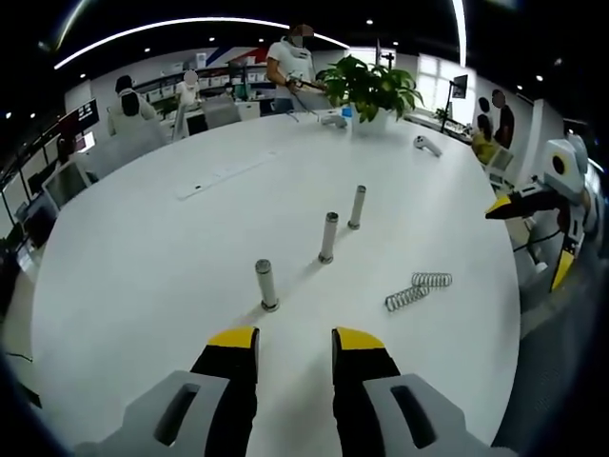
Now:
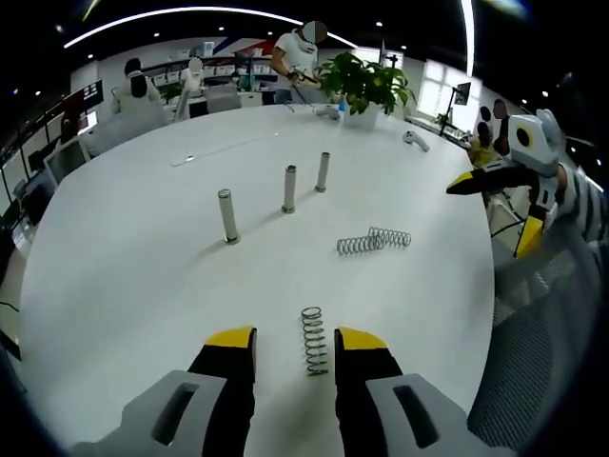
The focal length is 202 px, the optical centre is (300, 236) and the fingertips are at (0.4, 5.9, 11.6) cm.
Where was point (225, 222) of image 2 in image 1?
[263, 292]
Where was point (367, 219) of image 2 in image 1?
[405, 256]
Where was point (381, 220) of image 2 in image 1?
[419, 258]
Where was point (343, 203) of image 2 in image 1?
[380, 240]
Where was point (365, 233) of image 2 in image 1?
[409, 282]
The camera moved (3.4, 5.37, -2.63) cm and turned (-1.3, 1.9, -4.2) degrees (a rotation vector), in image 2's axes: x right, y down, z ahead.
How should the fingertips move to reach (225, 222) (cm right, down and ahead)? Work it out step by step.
In image 1: (263, 292)
Lens distortion: small
With the camera's turn undone = (263, 292) rotated by (1.3, -1.9, 4.2) degrees = (252, 284)
Shift in y = 284 - 222 = 62 px
Pixels from centre = 284 - 236 = 48 px
Depth = (focal length · move down - pixels from centre · move ahead) / shift = (202 · 5.37 - 48 · (-2.63)) / 62 = (1084.74 - (-126.24)) / 62 = 1210.98 / 62 = 19.5 cm
Right of the camera ≈ -7.6 cm
Down from the camera ≈ -1.5 cm
From the fingertips = (right, down, depth) - fingertips = (-7.6, -1.5, 19.5) - (0.4, 5.9, 11.6) = (-8.0, -7.4, 7.9) cm
Between the fingers? no
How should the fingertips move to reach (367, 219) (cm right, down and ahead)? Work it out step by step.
In image 1: (405, 256)
Lens distortion: too large to triangulate
Depth by eye ≈ 25.3 cm
Right of the camera ≈ 8.8 cm
Down from the camera ≈ -2.3 cm
From the fingertips = (right, down, depth) - fingertips = (8.8, -2.3, 25.3) - (0.4, 5.9, 11.6) = (8.4, -8.2, 13.7) cm
Between the fingers? no
